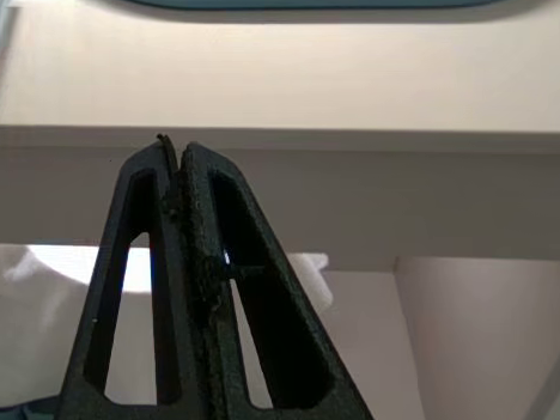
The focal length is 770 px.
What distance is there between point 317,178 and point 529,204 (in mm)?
126

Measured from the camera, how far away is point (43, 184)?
43.4cm

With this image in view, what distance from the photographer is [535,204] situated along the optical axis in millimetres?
485

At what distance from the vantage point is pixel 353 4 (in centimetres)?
51.3

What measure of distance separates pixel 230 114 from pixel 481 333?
416 millimetres

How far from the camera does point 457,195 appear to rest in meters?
0.47

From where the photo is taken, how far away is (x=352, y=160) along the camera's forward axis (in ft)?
1.44

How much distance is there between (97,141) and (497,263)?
1.386ft

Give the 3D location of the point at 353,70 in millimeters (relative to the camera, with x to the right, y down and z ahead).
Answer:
(40, -81, 467)

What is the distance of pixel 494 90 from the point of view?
1.520 feet

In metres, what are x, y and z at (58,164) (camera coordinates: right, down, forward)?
(-0.125, -0.026, 0.425)

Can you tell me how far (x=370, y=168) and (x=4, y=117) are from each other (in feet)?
0.67

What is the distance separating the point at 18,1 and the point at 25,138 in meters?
0.14

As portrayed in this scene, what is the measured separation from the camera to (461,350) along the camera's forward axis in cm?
79.6

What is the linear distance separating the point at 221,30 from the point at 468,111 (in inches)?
6.03

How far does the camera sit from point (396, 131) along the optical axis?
43.0 cm

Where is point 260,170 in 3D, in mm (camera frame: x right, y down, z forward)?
(-13, -22, 436)

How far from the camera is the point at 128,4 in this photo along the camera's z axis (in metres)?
0.50
